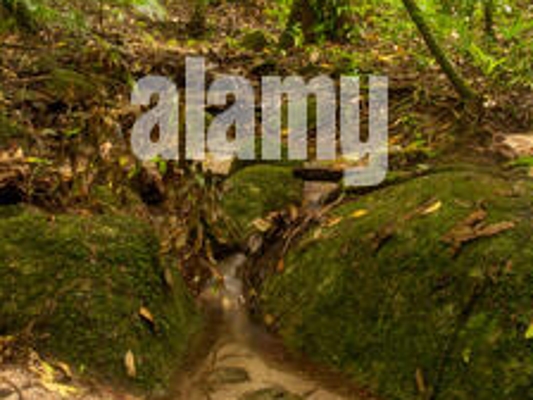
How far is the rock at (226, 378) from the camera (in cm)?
303.9
